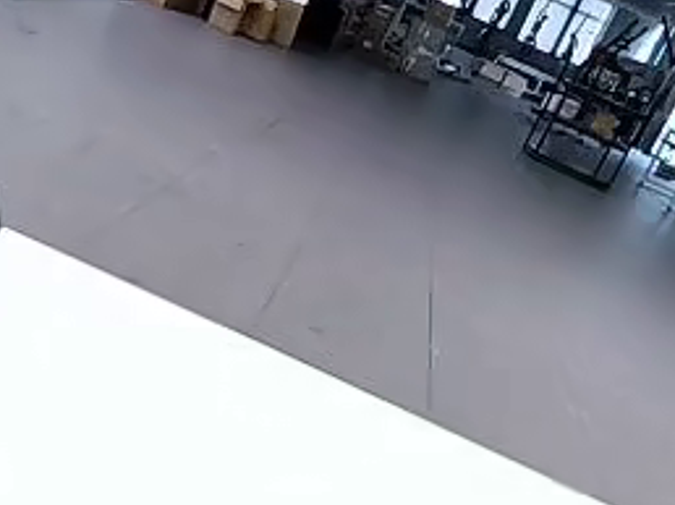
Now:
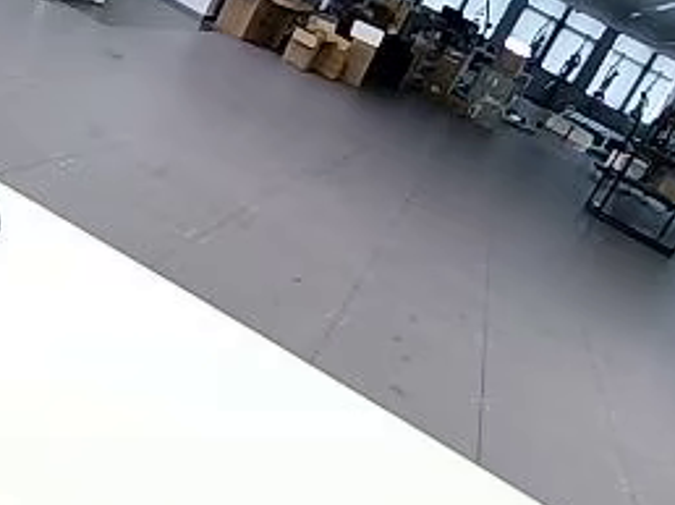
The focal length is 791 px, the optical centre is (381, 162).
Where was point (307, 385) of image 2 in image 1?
[212, 342]
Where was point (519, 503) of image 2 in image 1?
[438, 438]
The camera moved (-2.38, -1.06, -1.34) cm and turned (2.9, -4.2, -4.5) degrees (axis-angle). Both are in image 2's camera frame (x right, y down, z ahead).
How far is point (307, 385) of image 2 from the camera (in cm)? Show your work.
In image 1: (212, 342)
Lens distortion: small
Without the rotation = (212, 342) rotated by (-2.9, 4.2, 4.5) degrees = (255, 370)
Parallax in x = 255 - 307 = -52 px
Pixels from centre = 255 - 381 = -126 px
Depth = (focal length × move right - pixels from centre × move ahead) / parallax = (791 × (-2.38) - (-126) × (-1.34)) / (-52) = (-1882.58 - 168.84) / (-52) = -2051.42 / (-52) = 39.5 cm
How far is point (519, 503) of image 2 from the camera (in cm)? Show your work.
In image 1: (438, 438)
Lens distortion: small
Without the rotation = (438, 438) rotated by (-2.9, 4.2, 4.5) degrees = (474, 492)
Parallax in x = 474 - 519 = -45 px
Pixels from centre = 474 - 381 = 93 px
Depth = (focal length × move right - pixels from centre × move ahead) / parallax = (791 × (-2.38) - 93 × (-1.34)) / (-45) = (-1882.58 - (-124.62)) / (-45) = -1757.96 / (-45) = 39.1 cm
